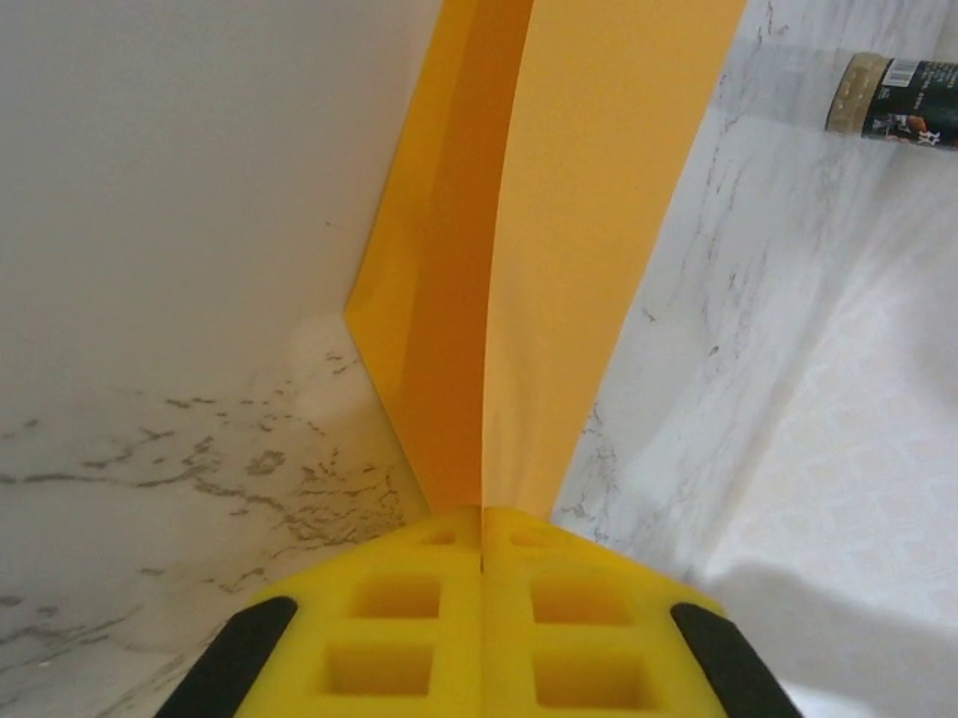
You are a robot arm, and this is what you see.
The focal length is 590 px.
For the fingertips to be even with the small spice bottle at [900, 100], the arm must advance 22.5 centimeters.
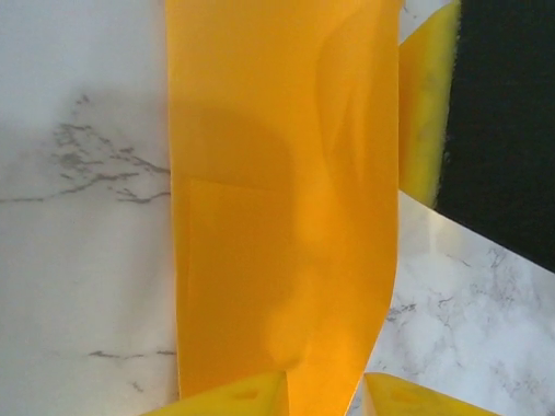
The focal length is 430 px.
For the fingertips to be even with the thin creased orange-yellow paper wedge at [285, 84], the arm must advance 3.9 centimeters.
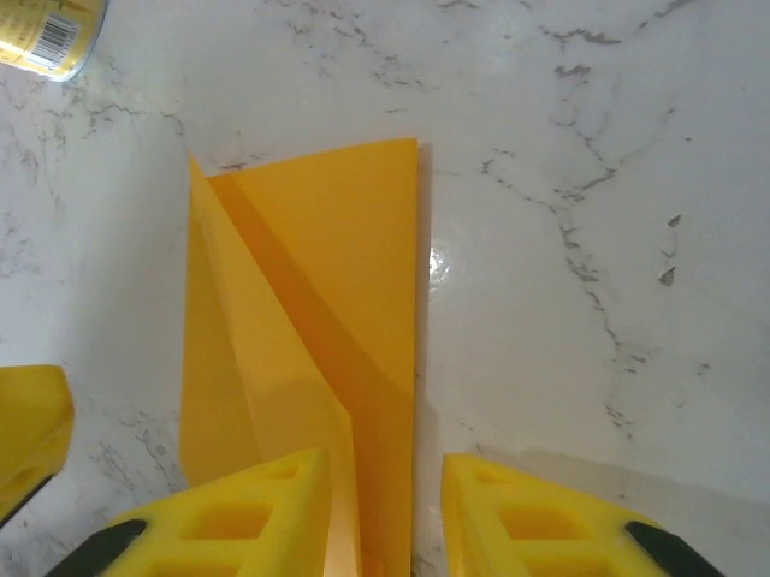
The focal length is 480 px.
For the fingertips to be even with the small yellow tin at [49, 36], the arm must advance 15.4 centimeters.
